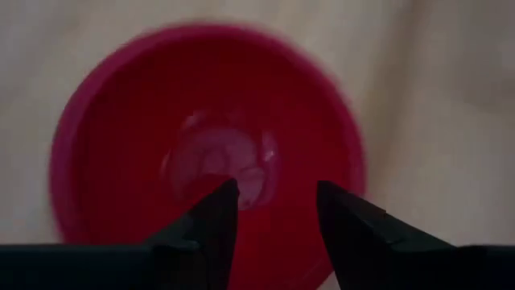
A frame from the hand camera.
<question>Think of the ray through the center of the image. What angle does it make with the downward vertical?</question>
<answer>14 deg.</answer>
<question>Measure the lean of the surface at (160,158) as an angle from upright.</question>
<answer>66 deg.</answer>
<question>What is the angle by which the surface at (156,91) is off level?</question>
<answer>44 deg.</answer>
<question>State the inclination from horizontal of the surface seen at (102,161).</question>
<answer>56 deg.</answer>
